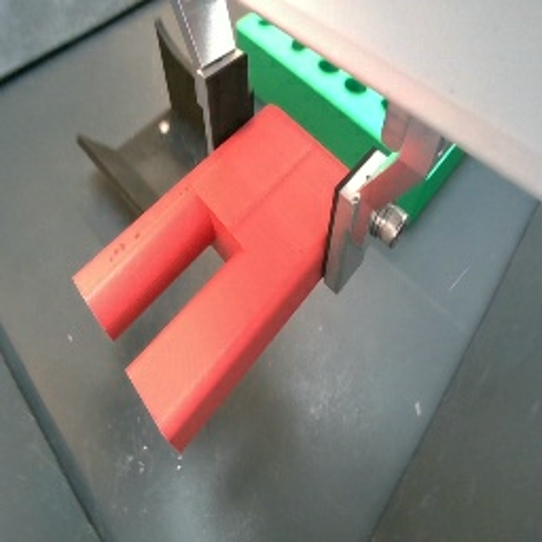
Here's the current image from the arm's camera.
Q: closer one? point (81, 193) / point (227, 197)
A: point (227, 197)
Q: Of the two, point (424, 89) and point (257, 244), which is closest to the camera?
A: point (424, 89)
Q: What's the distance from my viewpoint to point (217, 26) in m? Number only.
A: 0.143
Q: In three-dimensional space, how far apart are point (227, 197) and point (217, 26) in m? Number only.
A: 0.057
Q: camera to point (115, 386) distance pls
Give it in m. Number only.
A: 0.235
